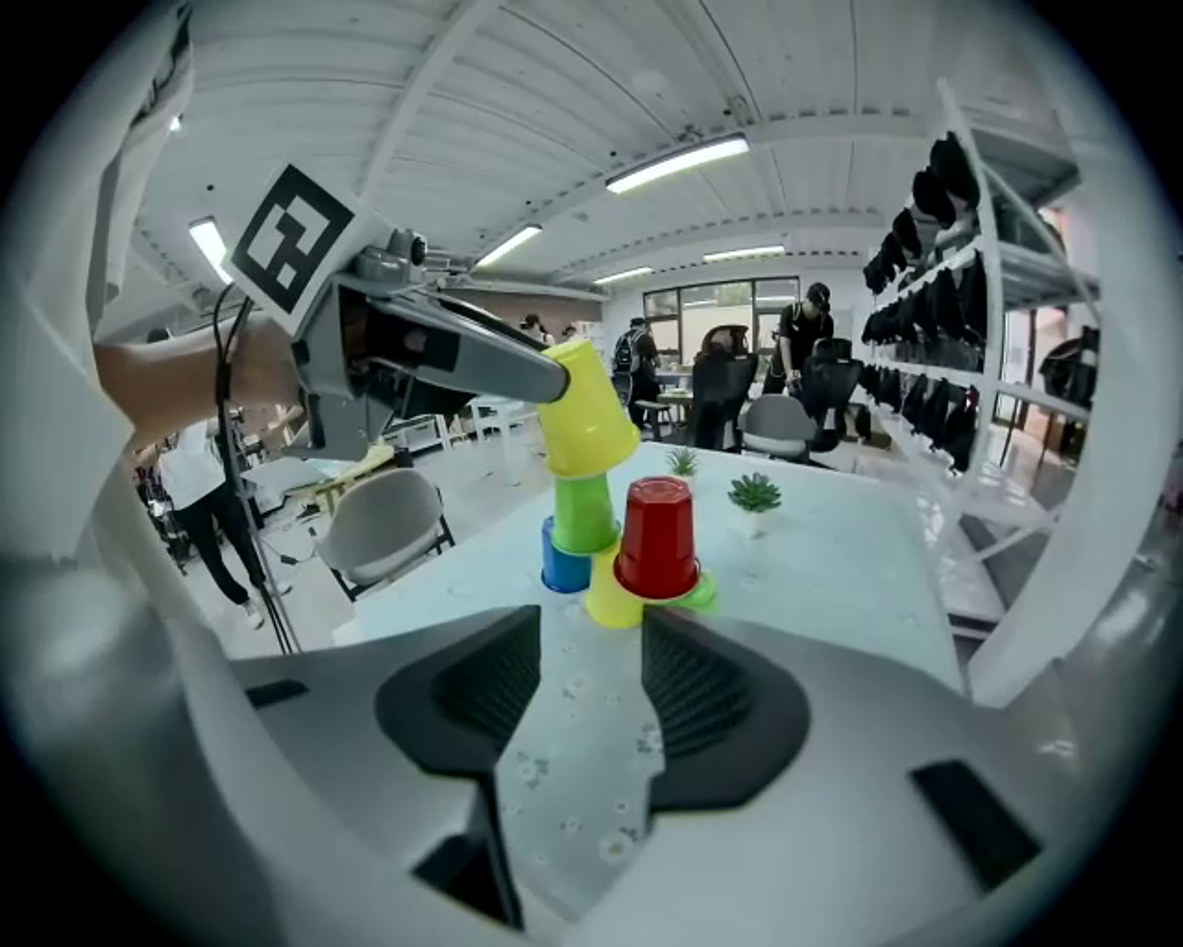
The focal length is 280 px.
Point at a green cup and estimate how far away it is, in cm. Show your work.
Pixel: (585, 524)
Opposite edges: (555, 514), (612, 514)
Span in the image = 612 - 555 = 57 px
Physical span ~ 5.3 cm
Distance = focal length * physical span / span in the image = 280 * 5.3 / 57 = 26.0 cm
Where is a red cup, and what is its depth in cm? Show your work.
Pixel: (655, 563)
Opposite edges: (623, 538), (692, 538)
Span in the image = 692 - 623 = 69 px
Physical span ~ 4.9 cm
Distance = focal length * physical span / span in the image = 280 * 4.9 / 69 = 19.9 cm
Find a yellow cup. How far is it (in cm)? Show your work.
Pixel: (588, 431)
Opposite edges: (573, 340), (597, 473)
Span in the image = sqrt((597 - 573)**2 + (473 - 340)**2) = 135 px
Physical span ~ 8.5 cm
Distance = focal length * physical span / span in the image = 280 * 8.5 / 135 = 17.6 cm
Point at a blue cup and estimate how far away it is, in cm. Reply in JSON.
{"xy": [564, 574], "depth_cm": 30.2}
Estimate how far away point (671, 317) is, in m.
5.045
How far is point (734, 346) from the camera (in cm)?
122.9
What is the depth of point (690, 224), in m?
2.990
